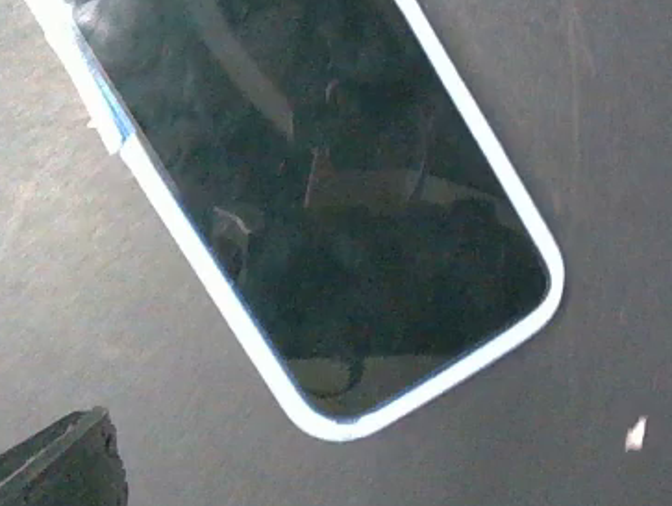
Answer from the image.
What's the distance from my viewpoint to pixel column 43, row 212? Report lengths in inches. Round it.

7in, roughly.

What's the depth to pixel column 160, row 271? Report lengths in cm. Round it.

I'd say 19cm.

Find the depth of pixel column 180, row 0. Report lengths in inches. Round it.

Depth: 7in.

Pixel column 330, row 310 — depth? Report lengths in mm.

I'd estimate 182mm.

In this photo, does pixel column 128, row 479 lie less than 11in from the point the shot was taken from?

yes

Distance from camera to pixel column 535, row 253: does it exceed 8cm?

yes

